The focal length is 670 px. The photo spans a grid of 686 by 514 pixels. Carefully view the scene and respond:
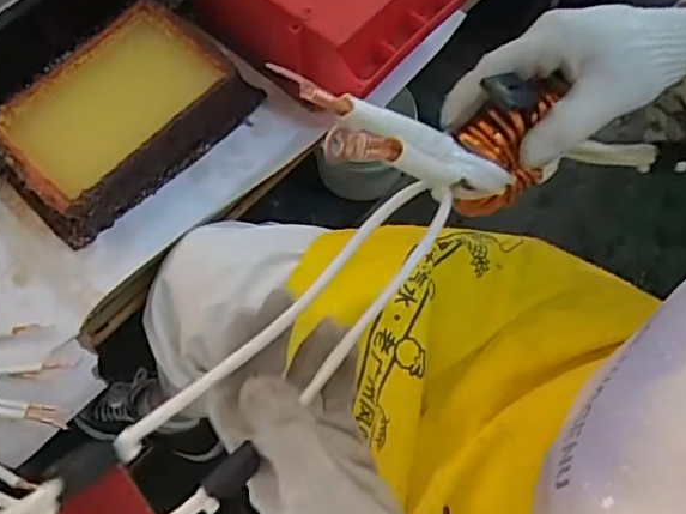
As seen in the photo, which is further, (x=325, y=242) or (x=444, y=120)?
(x=325, y=242)

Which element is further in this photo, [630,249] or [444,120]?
[630,249]

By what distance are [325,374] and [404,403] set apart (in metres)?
0.139

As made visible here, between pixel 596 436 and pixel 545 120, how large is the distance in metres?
0.196

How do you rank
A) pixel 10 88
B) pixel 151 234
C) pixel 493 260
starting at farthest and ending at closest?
pixel 10 88
pixel 151 234
pixel 493 260

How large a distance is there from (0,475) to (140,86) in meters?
0.352

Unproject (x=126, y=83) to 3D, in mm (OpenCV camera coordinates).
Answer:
(-202, -161, 605)

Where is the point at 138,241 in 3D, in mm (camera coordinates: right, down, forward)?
(-183, -14, 591)

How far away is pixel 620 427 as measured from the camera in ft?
0.940

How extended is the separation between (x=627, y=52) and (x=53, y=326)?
18.69 inches

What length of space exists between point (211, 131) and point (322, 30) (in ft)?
0.482

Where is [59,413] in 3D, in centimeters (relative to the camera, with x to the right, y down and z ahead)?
(-23.4, 12.9, 55.2)

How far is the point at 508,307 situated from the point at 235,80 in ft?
1.009

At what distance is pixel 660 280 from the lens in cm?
145.4

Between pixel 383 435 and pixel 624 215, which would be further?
pixel 624 215

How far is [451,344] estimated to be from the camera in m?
0.499

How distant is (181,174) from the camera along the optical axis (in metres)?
0.626

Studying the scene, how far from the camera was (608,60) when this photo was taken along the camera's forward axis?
399mm

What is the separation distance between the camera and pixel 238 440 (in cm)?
34.8

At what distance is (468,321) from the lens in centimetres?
50.7

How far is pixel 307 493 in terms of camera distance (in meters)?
0.323

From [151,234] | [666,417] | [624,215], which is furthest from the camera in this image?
[624,215]

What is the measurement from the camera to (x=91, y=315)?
22.19 inches
